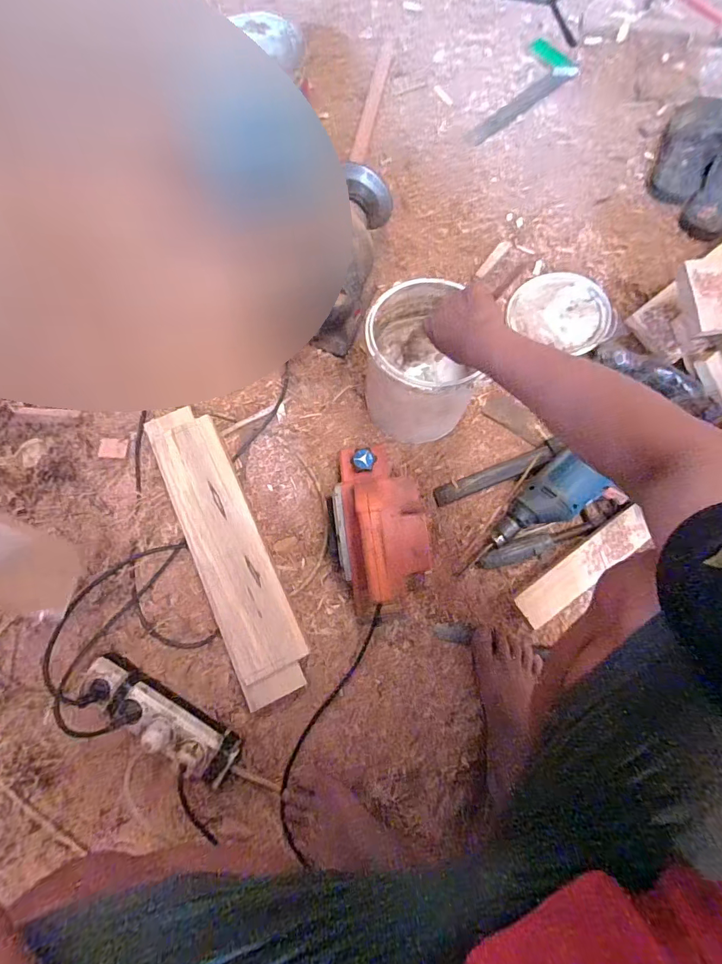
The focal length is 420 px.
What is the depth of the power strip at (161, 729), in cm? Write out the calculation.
Endpoints: (86, 671), (231, 769)
Real size ≈ 24.6 cm
Apparent size = sqrt((231 - 86)^2 + (769 - 671)^2) = 175 px
Depth = focal length * real size / apparent size = 420 * 24.6 / 175 = 59.0 cm
